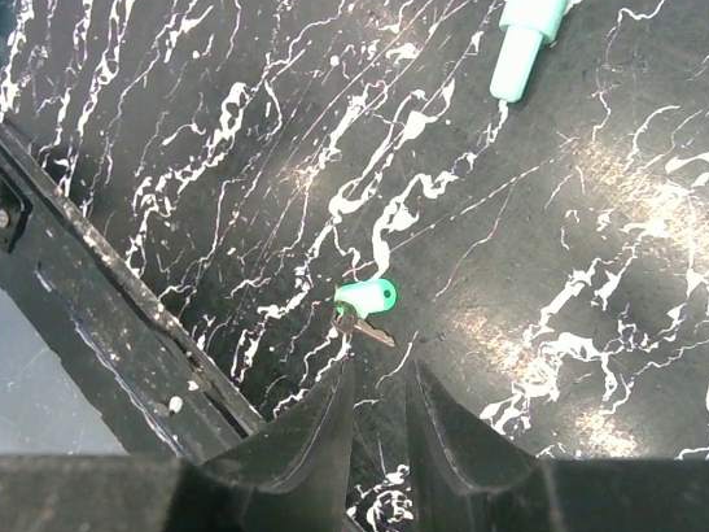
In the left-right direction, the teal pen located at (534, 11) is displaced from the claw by 0.081m to the right.
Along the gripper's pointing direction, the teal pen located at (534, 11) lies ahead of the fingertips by 0.210m.
